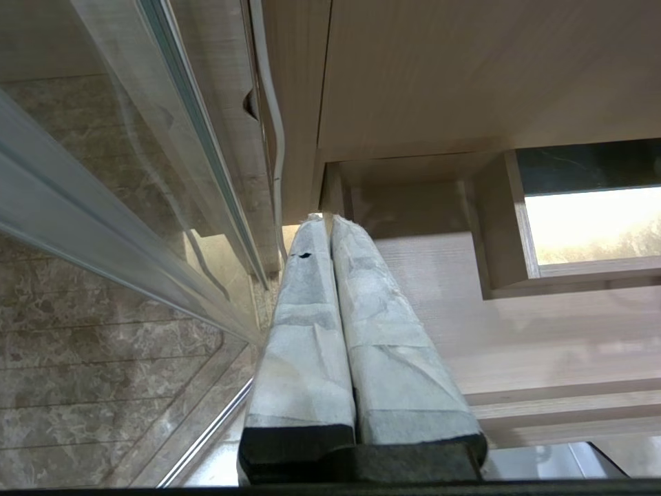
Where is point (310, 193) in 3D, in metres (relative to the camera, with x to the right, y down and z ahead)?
(-0.034, -0.078, 0.645)

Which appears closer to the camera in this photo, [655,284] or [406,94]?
[406,94]

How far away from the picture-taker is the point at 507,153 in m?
0.65

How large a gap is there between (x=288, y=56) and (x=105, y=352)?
747 mm

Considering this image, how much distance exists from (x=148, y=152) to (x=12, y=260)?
366 millimetres

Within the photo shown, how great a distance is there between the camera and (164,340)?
2.844ft

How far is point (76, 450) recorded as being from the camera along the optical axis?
0.79 meters

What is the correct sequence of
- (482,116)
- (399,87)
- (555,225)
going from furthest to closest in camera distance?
(555,225), (482,116), (399,87)

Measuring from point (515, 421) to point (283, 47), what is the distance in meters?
0.49

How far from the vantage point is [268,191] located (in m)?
0.49

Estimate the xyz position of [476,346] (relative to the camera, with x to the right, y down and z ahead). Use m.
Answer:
(0.215, 0.150, 0.696)

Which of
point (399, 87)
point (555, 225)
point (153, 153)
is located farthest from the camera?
point (153, 153)

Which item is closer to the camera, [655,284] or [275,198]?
[275,198]

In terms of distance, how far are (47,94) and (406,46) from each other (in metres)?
0.97

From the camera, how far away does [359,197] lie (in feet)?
2.41

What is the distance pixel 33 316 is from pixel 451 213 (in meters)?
0.83

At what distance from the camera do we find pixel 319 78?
1.222 ft

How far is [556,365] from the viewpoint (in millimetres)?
702

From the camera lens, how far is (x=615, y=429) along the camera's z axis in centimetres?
52.9

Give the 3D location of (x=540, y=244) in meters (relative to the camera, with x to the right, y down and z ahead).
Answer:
(0.337, -0.006, 0.764)

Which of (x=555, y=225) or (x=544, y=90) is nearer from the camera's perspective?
(x=544, y=90)

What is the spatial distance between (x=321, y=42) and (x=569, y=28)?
0.614ft

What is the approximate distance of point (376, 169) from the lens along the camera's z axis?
25.81 inches
